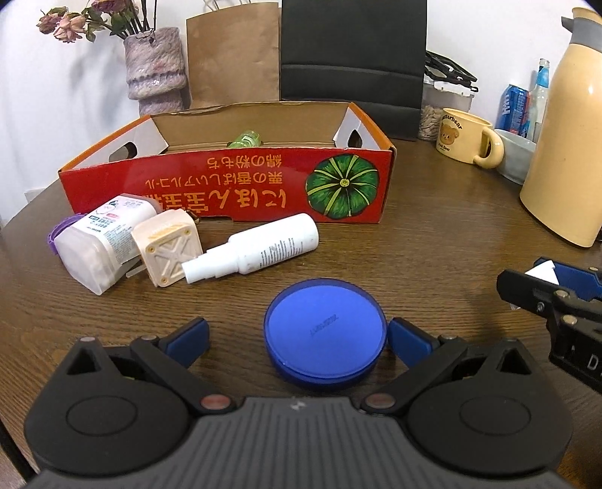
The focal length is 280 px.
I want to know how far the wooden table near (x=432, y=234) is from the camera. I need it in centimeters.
~23.9 cm.
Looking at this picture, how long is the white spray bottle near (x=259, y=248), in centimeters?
~9.8 cm.
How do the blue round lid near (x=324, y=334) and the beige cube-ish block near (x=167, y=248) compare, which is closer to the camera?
The blue round lid.
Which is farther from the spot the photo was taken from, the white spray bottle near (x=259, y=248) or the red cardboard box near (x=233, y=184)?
The red cardboard box.
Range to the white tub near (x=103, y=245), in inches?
~6.4 in.
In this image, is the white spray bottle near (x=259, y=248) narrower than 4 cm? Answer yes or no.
Yes.
